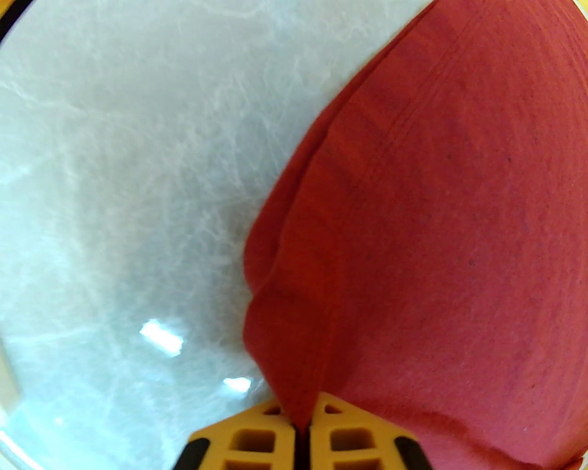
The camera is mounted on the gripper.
Is the maroon shirt near (413, 230) still farther away than 62 mm along the line the tool tip is pointing?
No
what's the in-plane offset to the maroon shirt near (413, 230) from the tool tip's line
Measure in millimetres. Just the number. Use signs: + is right and down.
[+50, -39]
